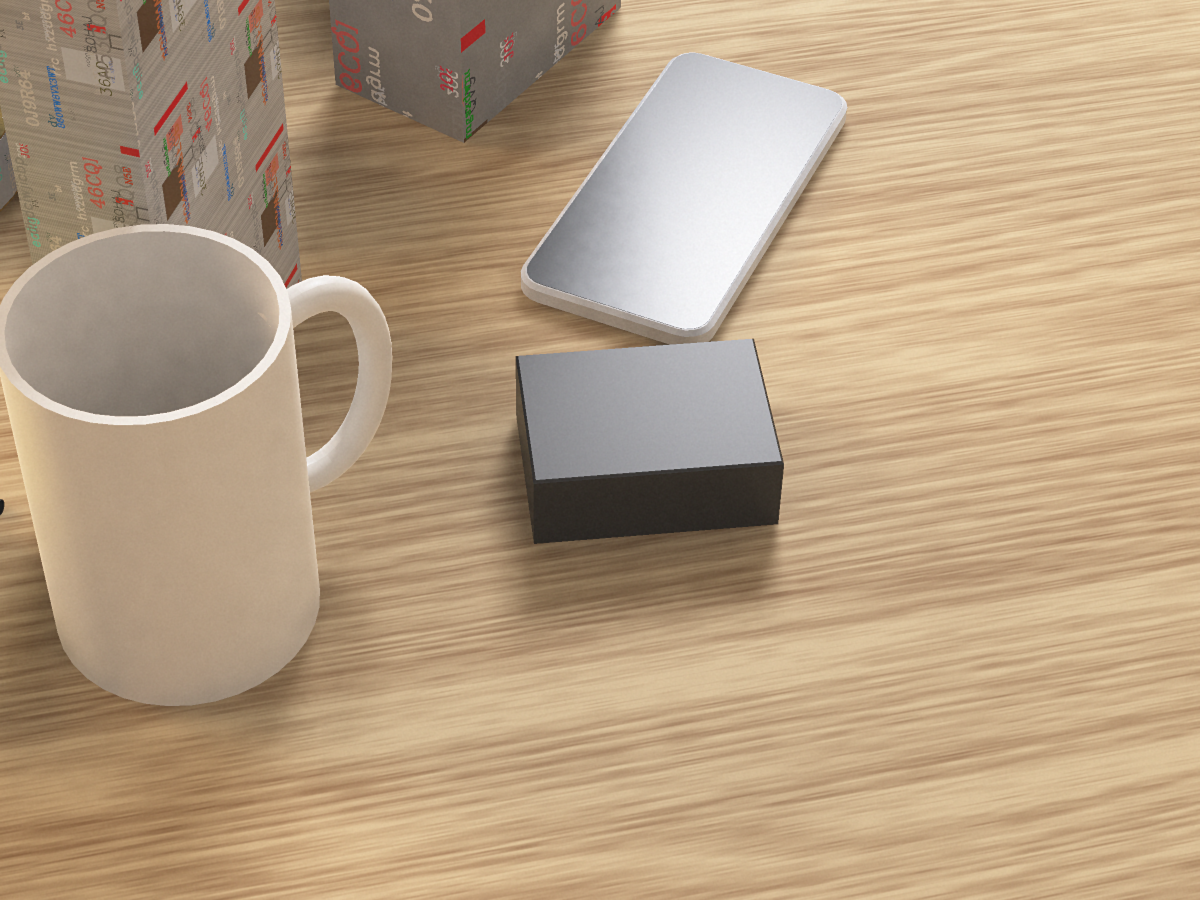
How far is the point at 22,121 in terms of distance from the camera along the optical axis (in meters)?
0.66

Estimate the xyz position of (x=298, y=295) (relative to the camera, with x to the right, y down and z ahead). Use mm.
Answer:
(-83, -43, 673)

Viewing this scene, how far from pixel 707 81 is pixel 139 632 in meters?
0.33

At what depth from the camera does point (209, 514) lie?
25.45 inches

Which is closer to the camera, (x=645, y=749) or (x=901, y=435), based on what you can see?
(x=645, y=749)

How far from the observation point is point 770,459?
731mm

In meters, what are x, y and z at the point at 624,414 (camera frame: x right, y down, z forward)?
(0.007, -0.011, 0.743)

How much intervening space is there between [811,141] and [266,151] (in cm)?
21.3

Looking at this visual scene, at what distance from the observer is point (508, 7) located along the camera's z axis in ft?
2.83

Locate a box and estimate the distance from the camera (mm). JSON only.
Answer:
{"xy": [647, 441], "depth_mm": 735}

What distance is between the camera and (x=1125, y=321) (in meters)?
0.82

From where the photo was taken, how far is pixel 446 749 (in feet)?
2.26

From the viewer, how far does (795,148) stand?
2.837ft

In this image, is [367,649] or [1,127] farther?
[1,127]

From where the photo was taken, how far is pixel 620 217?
837 millimetres

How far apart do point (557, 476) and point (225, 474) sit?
4.73 inches

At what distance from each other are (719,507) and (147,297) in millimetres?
182

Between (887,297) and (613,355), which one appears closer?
(613,355)
